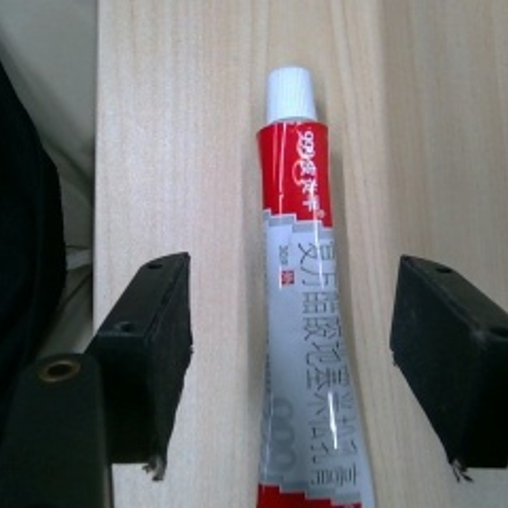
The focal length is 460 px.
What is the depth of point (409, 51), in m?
0.148
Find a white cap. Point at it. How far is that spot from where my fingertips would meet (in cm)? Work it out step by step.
Where the fingertips would meet: at (283, 280), depth: about 11.2 cm
White cap: at (288, 104), depth: about 13.1 cm
Forward = object depth - fingertip depth = 13.1 - 11.2 = 1.9 cm
Right of the fingertips: about 0.3 cm
Down from the fingertips: about -4.9 cm
Straight-line distance = sqrt(forward^2 + right^2 + down^2) = sqrt(1.9^2 + 0.3^2 + (-4.9)^2) = 5.3 cm
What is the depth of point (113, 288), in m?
0.147
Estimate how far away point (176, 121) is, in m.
0.153
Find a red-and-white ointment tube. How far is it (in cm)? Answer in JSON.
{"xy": [314, 460], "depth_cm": 12.3}
